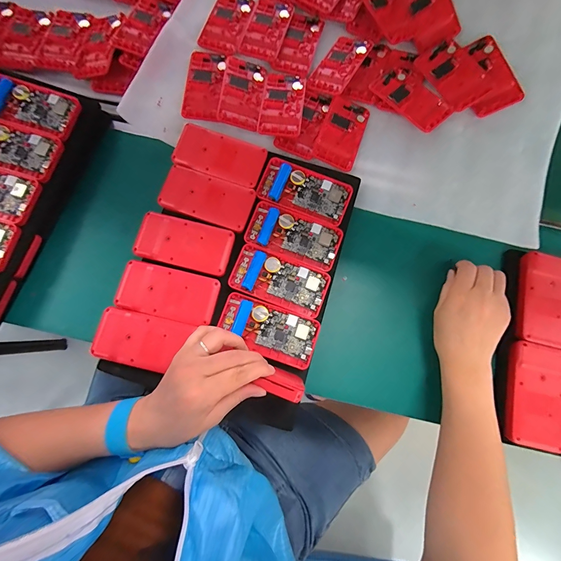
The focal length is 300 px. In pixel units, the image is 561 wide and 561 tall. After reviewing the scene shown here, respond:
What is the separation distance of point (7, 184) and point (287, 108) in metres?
0.380

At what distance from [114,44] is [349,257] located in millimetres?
458

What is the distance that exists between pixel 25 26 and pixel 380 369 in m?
0.722

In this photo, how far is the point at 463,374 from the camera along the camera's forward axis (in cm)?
34.2

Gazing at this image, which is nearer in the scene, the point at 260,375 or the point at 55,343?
the point at 260,375

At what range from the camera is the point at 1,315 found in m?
0.376

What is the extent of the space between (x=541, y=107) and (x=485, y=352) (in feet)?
1.161

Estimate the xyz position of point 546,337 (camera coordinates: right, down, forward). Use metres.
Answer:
(0.331, 0.071, 0.378)

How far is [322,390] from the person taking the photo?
397 mm

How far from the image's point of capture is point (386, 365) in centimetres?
40.4

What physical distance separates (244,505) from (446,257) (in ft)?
1.225

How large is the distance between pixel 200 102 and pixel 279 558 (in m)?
0.605

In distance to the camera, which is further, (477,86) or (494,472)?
(477,86)

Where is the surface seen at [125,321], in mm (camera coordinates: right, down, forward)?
(-187, 50, 364)

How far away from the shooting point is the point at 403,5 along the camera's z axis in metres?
0.486

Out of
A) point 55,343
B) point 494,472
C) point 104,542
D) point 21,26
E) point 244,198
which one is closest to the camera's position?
point 104,542

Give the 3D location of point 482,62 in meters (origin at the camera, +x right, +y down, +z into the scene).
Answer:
(0.298, -0.321, 0.446)

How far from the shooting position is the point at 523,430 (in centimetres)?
35.6

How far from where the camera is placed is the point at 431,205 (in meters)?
0.420

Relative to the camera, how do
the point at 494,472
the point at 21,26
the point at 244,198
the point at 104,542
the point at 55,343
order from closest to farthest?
the point at 104,542 → the point at 494,472 → the point at 244,198 → the point at 21,26 → the point at 55,343

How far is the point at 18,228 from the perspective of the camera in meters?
0.365

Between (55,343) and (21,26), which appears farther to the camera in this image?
(55,343)

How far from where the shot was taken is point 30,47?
1.478 ft
